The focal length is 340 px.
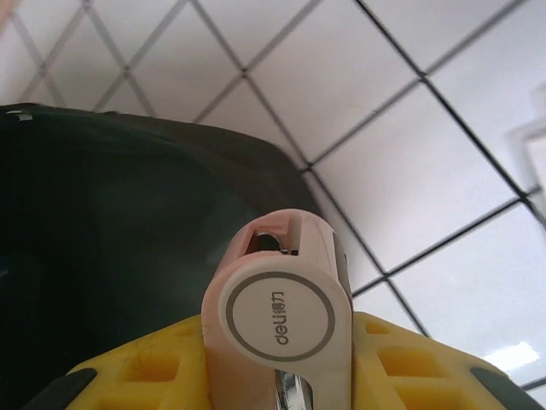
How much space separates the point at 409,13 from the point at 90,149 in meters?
0.294

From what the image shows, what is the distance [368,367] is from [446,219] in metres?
0.189

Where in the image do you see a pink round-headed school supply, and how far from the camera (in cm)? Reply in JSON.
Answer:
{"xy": [281, 320], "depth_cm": 6.8}

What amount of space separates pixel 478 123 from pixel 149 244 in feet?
0.943

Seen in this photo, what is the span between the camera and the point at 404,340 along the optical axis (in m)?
0.076

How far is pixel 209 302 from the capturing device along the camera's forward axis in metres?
0.071

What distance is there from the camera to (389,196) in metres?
0.240

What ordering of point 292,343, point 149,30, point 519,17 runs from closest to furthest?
point 292,343 < point 519,17 < point 149,30

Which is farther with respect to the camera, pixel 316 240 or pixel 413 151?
pixel 413 151

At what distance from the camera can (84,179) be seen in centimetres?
33.2

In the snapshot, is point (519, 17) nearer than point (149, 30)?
Yes

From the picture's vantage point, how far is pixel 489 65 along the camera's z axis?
0.211m

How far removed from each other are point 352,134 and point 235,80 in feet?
0.377

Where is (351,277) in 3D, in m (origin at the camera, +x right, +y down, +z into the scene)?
(0.060, 0.052, 0.255)

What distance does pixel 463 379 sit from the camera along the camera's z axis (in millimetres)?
59

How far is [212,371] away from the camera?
7.9cm

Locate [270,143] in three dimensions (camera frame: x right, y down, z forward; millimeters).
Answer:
(-2, -53, 277)

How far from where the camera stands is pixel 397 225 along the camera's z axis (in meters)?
0.239
